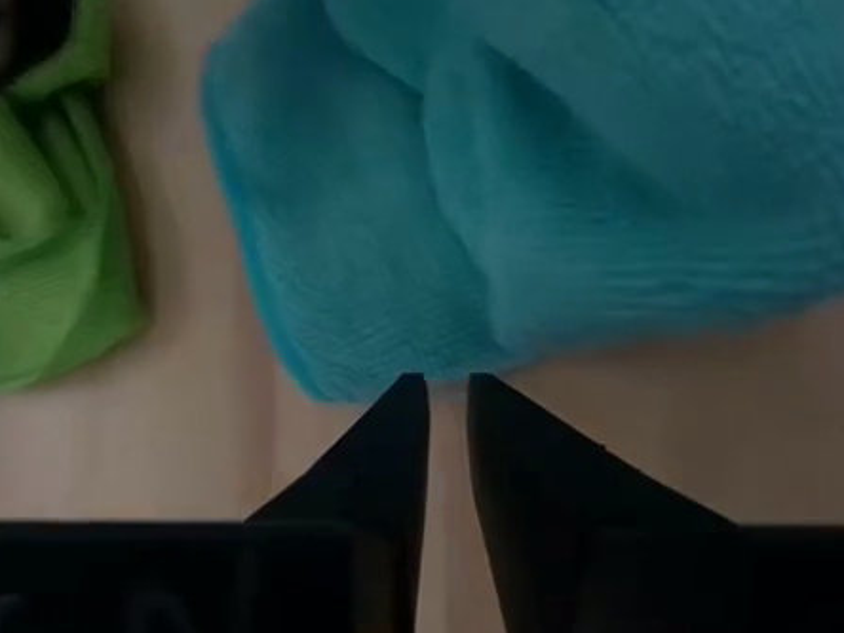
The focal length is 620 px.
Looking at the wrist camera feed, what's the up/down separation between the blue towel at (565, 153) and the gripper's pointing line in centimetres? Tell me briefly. Nudge it 4.4 cm up.
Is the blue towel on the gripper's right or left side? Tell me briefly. Going by the photo, right.
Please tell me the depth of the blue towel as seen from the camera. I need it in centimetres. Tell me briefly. Approximately 9.8 cm.
